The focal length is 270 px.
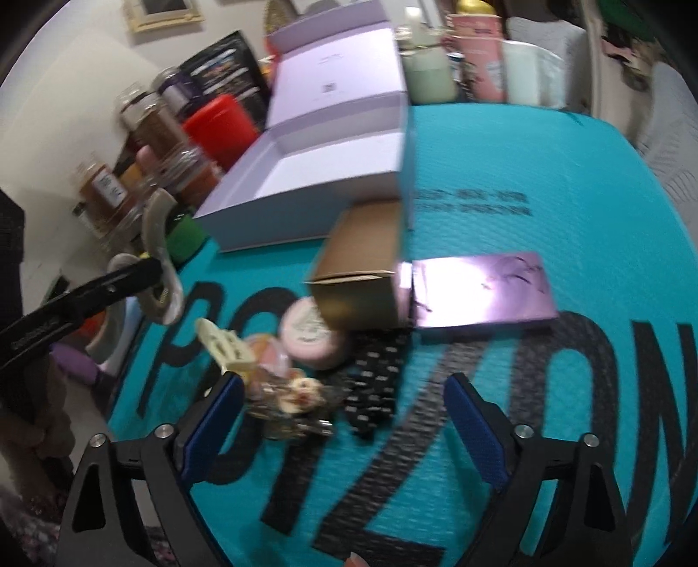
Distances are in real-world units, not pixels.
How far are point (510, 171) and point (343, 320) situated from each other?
230 millimetres

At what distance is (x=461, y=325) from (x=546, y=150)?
261mm

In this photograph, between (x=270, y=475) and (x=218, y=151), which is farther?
(x=218, y=151)

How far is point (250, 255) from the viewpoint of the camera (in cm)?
27.1

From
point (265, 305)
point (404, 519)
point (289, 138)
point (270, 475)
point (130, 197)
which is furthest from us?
point (289, 138)

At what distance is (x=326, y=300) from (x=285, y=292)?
9.6 centimetres

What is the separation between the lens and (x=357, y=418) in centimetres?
13.0

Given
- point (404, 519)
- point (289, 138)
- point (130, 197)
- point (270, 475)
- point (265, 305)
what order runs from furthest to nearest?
point (289, 138) > point (130, 197) > point (265, 305) > point (270, 475) > point (404, 519)

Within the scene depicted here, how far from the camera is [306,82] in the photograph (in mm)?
333

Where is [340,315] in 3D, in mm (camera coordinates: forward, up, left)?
(141, -10, 1)

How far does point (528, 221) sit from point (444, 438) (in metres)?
0.178

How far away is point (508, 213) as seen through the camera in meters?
0.187

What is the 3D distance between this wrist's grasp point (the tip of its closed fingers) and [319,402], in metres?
0.026

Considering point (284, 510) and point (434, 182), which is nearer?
point (284, 510)

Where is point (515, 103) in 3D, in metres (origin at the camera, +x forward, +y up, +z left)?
(0.286, 0.321, -0.283)

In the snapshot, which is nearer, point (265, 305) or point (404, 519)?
point (404, 519)

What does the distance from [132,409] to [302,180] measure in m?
0.349

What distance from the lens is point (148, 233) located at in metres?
0.137

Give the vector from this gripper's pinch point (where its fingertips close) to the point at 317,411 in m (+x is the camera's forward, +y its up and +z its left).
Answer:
(0.011, -0.027, 0.016)

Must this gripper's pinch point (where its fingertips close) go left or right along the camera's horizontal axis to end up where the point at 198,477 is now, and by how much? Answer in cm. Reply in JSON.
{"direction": "left", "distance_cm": 4.6}

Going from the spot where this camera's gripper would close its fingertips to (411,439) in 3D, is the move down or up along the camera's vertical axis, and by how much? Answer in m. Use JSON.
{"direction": "down", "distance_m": 0.042}

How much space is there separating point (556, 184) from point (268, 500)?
354 millimetres

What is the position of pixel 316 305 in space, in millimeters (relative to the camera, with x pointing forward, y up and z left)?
(140, -4, 14)

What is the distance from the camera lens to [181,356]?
225 millimetres

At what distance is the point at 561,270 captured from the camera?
14.6 centimetres

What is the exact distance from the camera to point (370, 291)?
0.126 meters

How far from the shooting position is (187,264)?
32.1 centimetres
